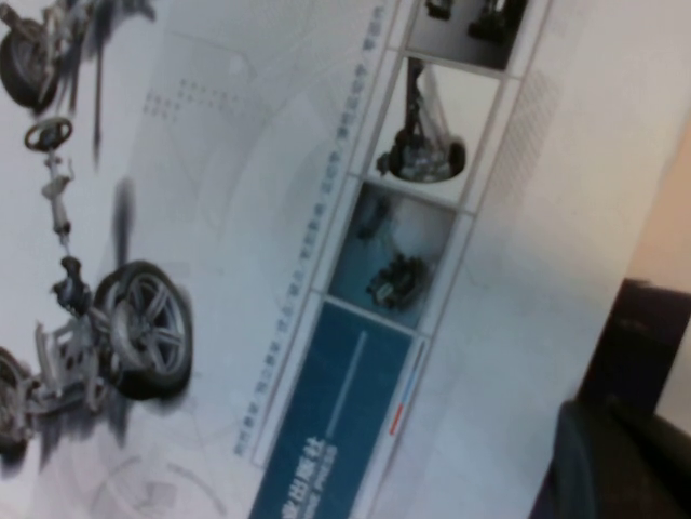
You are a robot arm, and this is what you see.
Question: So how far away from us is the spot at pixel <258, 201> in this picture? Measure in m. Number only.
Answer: 0.149

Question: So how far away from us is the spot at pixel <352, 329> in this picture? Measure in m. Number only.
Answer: 0.138

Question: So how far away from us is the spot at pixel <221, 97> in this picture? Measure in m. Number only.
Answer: 0.153

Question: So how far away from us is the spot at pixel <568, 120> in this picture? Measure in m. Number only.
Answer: 0.122

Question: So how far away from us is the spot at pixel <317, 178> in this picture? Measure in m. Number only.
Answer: 0.143

